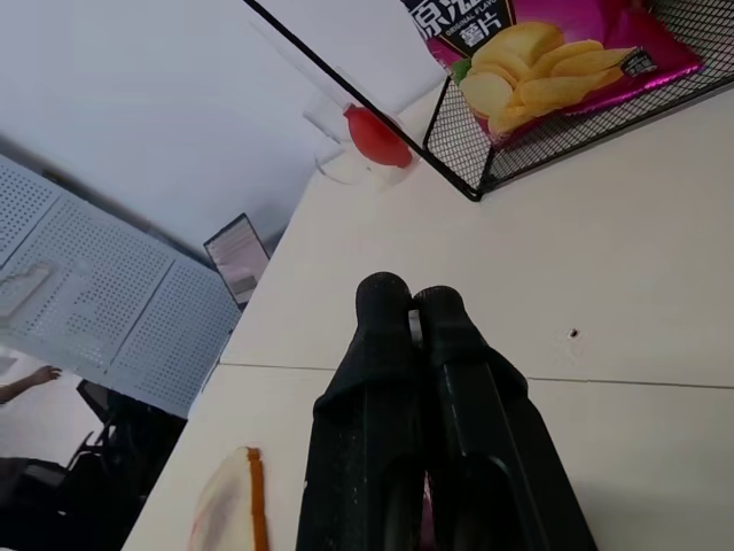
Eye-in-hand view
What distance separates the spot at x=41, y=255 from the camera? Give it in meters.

1.334

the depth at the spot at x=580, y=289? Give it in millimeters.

243

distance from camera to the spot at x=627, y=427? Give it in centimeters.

18.7

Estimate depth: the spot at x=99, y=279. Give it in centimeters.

141.2

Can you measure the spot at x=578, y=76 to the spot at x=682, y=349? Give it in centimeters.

17.6

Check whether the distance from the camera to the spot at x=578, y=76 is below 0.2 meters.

no

